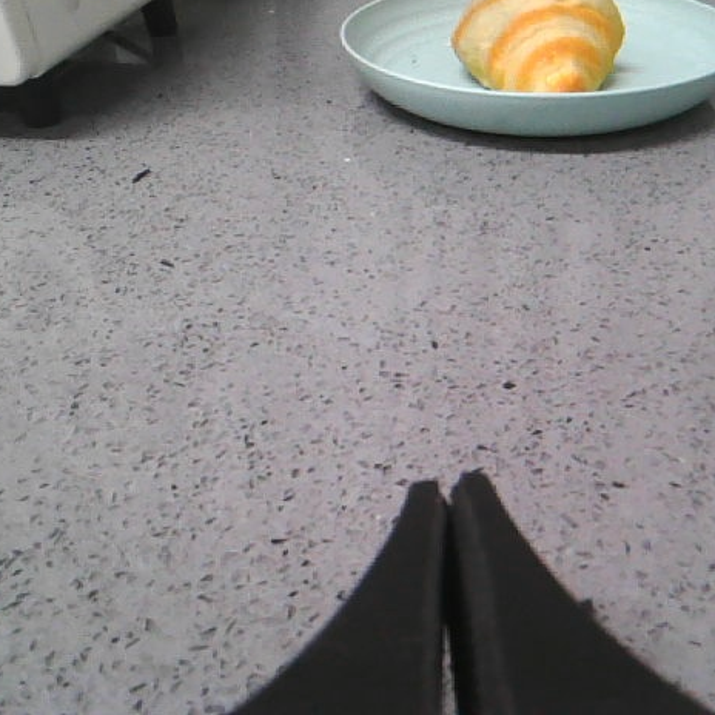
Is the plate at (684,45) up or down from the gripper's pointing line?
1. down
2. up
2
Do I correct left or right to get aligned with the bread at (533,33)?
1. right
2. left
1
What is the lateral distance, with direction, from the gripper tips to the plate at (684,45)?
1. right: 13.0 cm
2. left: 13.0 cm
1
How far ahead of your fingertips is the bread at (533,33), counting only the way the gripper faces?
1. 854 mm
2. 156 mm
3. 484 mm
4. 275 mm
4
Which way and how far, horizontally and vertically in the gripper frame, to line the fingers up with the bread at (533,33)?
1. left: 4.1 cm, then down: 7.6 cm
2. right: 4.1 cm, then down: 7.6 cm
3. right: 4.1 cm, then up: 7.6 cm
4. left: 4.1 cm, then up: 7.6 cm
3
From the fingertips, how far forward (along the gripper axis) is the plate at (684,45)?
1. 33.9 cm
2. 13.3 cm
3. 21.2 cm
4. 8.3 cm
1
